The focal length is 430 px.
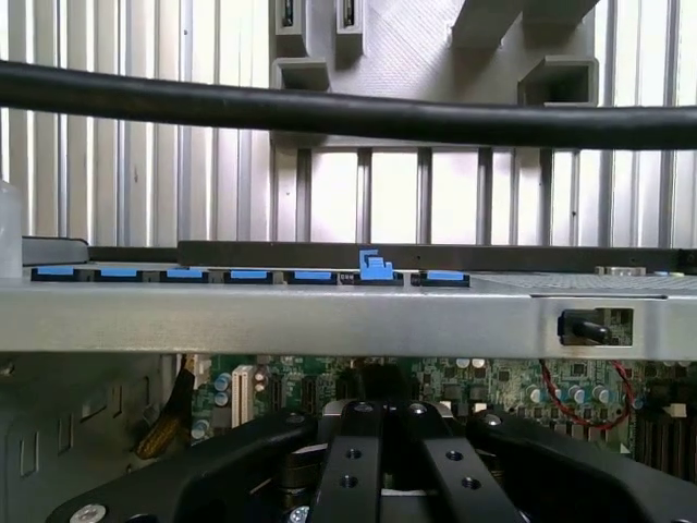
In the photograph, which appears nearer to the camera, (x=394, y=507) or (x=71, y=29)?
(x=394, y=507)

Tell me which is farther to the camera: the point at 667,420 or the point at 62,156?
the point at 62,156

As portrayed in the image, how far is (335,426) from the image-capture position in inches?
4.27

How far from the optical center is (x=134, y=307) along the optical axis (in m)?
0.11

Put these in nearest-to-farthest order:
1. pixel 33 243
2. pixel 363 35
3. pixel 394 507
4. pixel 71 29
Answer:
pixel 394 507 → pixel 33 243 → pixel 363 35 → pixel 71 29

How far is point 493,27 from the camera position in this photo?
249 mm

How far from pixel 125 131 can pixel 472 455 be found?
11.29 inches

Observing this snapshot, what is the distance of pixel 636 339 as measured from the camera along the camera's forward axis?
11.0cm

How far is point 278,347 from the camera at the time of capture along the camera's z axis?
109 millimetres

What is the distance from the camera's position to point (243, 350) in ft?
0.36

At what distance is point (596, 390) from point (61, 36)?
40.6 cm

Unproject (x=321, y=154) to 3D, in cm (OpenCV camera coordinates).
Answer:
(-1.7, -7.3, 27.9)

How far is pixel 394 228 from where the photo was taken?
0.915 ft

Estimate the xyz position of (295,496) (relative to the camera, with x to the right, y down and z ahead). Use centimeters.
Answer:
(-1.2, 5.4, 10.1)

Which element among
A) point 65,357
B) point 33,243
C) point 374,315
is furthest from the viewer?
point 33,243

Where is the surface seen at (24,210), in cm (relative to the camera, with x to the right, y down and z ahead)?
(-21.1, -3.6, 27.7)

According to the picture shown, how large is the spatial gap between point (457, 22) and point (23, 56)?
0.909ft

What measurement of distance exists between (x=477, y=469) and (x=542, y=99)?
25.4cm

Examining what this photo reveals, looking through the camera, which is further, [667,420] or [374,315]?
[667,420]

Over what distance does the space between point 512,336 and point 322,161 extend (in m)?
0.20

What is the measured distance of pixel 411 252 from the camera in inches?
10.45

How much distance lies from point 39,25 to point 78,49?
0.03m

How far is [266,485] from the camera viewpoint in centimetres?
10.0
